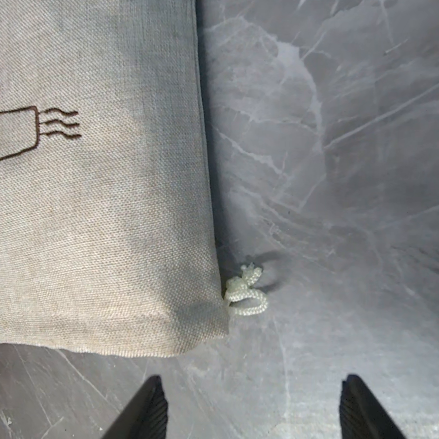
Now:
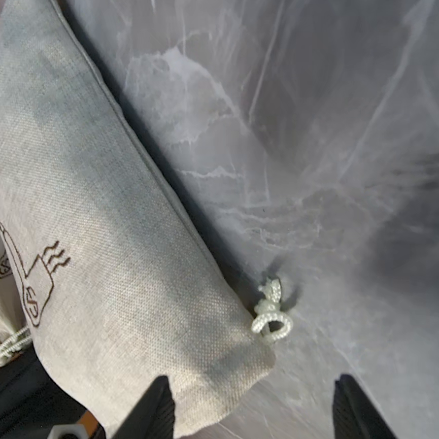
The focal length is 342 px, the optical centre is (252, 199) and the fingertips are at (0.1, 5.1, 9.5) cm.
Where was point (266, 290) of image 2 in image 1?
[247, 271]
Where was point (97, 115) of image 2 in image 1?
[179, 34]
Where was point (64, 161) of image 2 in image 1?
[131, 49]
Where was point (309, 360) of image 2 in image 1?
[242, 342]
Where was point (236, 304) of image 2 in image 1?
[217, 269]
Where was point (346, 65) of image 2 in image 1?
[433, 168]
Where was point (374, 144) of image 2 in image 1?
[418, 225]
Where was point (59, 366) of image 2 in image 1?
out of view
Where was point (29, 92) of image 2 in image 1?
out of view
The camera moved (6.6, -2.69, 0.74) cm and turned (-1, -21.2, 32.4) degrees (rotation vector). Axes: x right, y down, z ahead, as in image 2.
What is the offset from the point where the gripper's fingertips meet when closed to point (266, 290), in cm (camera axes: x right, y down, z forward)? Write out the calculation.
Match in image 1: (247, 271)
Lens distortion: small
Corrected for the turn = (247, 271) rotated by (1, 21.2, -32.4) degrees = (414, 225)
Parallax in x = 414 − 266 = 148 px
Pixels from centre = 414 − 252 = 162 px
Depth = (focal length × move right − pixels from centre × move ahead) ÷ parallax = (342 × 6.6 − 162 × 0.74) ÷ 148 = (2257.2 − 119.88) ÷ 148 = 2137.32 ÷ 148 = 14.4 cm
Right of the camera ≈ 0.6 cm
Down from the camera ≈ 3.6 cm
Offset = (right, down, depth) − fingertips = (0.6, 3.6, 14.4) − (0.1, 5.1, 9.5) = (0.5, -1.5, 4.9) cm
Between the fingers? no
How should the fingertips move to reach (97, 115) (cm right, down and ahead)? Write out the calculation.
Match in image 1: (179, 34)
Lens distortion: small
Corrected for the turn = (179, 34) rotated by (1, 21.2, -32.4) degrees = (225, 64)
Parallax in x = 225 − 97 = 128 px
Pixels from centre = 225 − 252 = -27 px
Depth = (focal length × move right − pixels from centre × move ahead) ÷ parallax = (342 × 6.6 − (-27) × 0.74) ÷ 128 = (2257.2 − (-19.98)) ÷ 128 = 2277.18 ÷ 128 = 17.8 cm
Right of the camera ≈ -8.1 cm
Down from the camera ≈ -4.1 cm
Offset = (right, down, depth) − fingertips = (-8.1, -4.1, 17.8) − (0.1, 5.1, 9.5) = (-8.2, -9.2, 8.3) cm
Between the fingers? no
